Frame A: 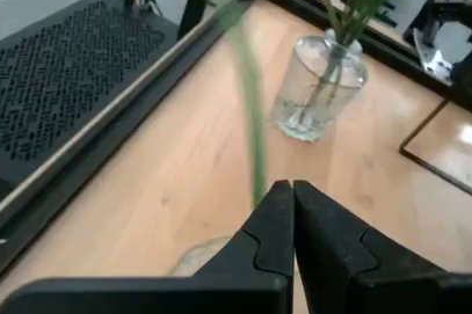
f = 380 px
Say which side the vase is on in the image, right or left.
Right

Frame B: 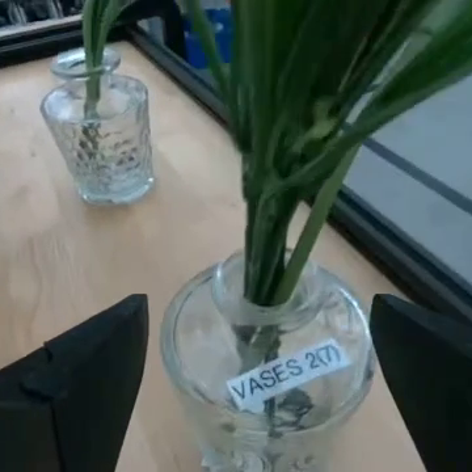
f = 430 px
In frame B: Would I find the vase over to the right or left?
Left

